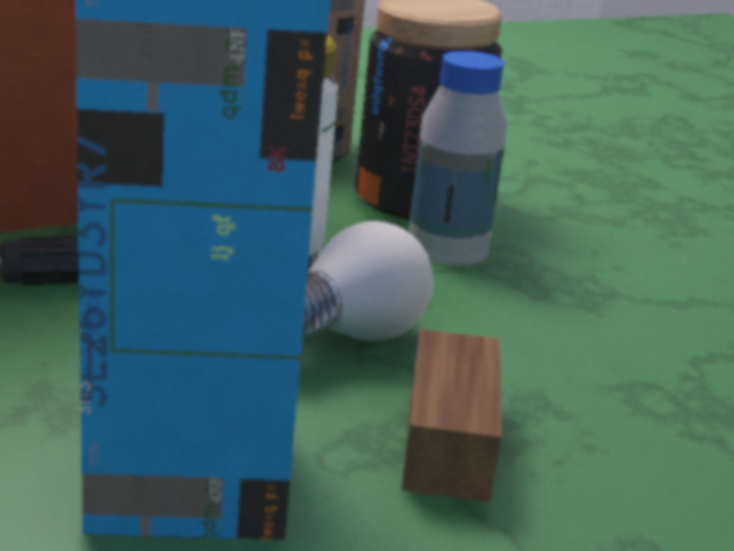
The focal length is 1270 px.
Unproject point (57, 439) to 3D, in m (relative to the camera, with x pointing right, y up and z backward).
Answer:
(-0.119, -0.063, -0.476)

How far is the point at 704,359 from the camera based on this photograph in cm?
59.1

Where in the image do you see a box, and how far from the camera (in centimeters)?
(196,173), 37.3 centimeters

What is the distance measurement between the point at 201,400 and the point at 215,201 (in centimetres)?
6.9

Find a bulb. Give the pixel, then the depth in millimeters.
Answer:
(368, 284), 542 millimeters

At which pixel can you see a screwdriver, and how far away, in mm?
[16, 261], 581 mm

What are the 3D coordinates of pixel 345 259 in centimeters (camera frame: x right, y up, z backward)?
(-0.9, 0.7, -54.6)

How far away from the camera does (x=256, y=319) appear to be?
395 mm

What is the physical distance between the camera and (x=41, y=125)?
634 mm

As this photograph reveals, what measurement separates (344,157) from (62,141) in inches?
8.23

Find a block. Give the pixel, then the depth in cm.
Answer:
(455, 416), 46.5 cm

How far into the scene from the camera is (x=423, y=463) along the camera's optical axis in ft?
1.52

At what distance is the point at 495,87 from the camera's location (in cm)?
63.5

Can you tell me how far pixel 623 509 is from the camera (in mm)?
472

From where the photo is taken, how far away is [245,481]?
1.379 ft

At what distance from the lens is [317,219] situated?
59.8cm
